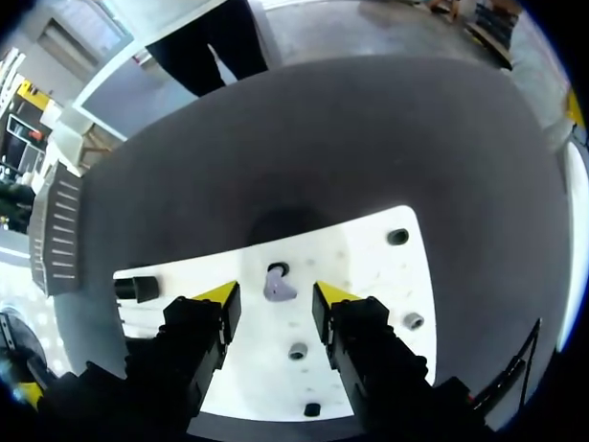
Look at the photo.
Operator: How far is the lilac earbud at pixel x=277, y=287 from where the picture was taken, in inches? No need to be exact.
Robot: I'd estimate 5 in.
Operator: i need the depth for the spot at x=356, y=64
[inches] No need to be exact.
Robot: 6 in.
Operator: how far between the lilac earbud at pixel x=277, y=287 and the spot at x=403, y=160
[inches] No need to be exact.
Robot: Looks like 5 in.
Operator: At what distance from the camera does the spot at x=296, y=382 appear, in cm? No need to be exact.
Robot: It's about 11 cm away.
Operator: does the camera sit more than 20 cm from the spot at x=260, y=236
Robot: no
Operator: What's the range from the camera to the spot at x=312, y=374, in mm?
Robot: That's 114 mm.
